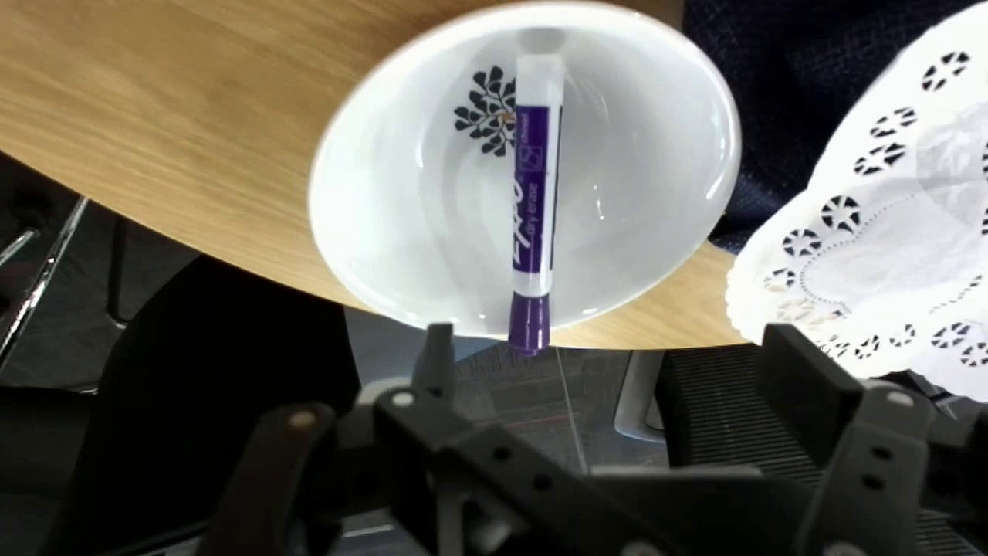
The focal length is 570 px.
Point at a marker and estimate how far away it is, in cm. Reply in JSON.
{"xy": [540, 78], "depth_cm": 17.7}
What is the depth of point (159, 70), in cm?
20.0
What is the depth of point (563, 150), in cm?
22.9
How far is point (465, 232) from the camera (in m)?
0.239
